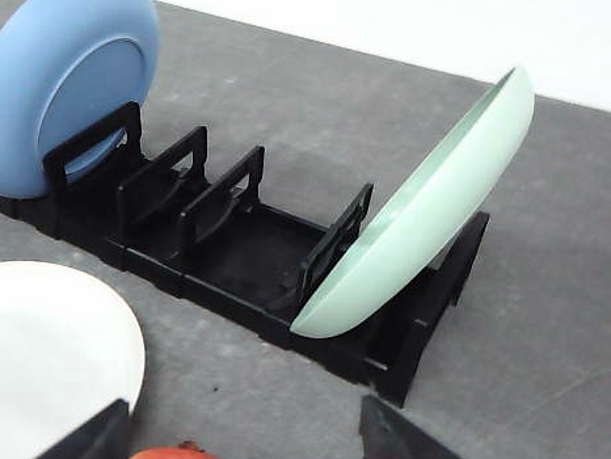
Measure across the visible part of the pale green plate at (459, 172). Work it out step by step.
True size ≈ 16.5 cm
Edges: (318, 337), (531, 90)
Size in pixels = √((531 - 318)² + (337 - 90)²) = 326 px
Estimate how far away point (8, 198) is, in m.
0.492
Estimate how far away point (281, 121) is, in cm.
62.3
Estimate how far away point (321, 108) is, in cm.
64.2
